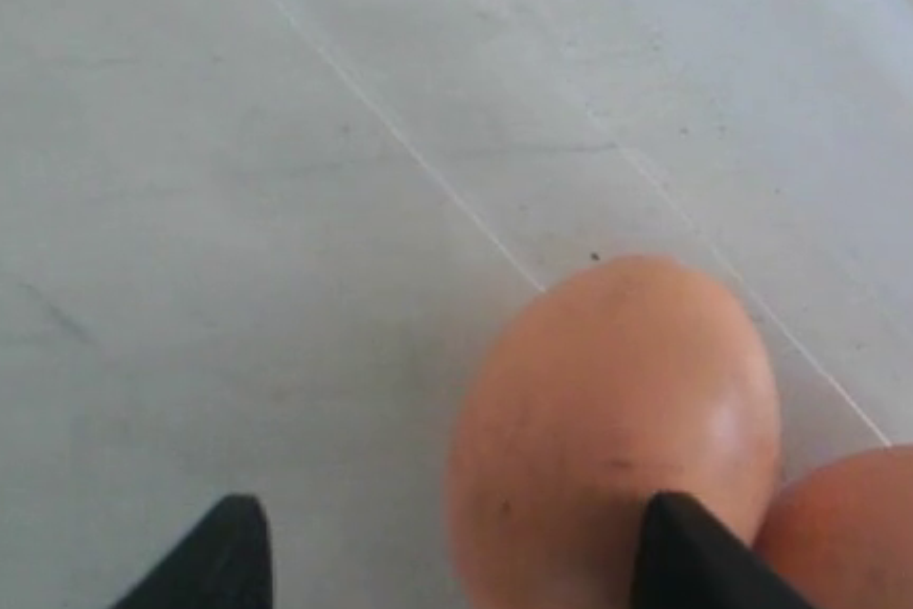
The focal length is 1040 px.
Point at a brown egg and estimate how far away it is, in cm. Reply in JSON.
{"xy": [626, 390], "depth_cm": 12.6}
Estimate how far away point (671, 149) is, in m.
0.165
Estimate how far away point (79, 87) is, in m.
0.161
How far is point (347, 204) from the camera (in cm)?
16.3
